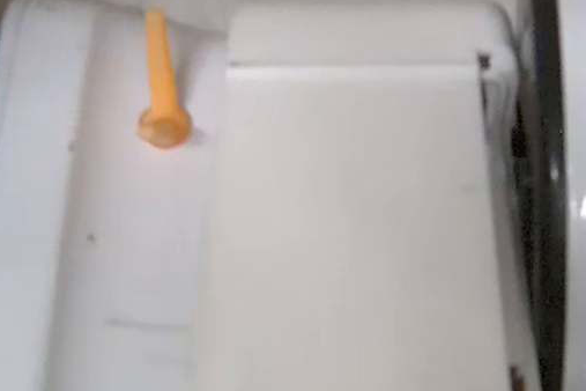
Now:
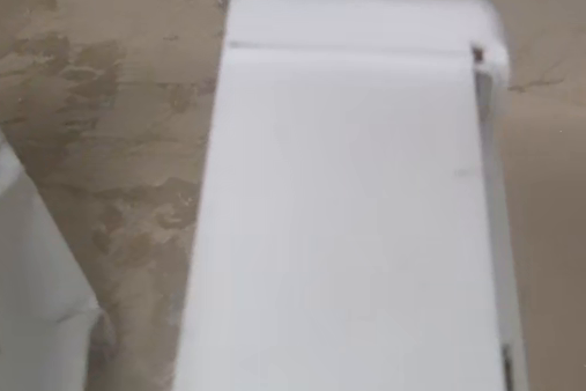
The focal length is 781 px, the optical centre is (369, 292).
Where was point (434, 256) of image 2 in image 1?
moved
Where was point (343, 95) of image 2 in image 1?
moved
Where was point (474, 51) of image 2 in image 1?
moved
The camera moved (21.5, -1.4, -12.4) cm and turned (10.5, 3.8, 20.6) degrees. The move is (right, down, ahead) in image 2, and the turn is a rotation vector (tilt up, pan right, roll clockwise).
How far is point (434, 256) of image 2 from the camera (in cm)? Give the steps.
Match in image 1: it moved, so can't triangulate
Estimated depth: about 10.7 cm
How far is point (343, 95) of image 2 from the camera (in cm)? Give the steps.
Match in image 1: it moved, so can't triangulate
Estimated depth: about 12.1 cm
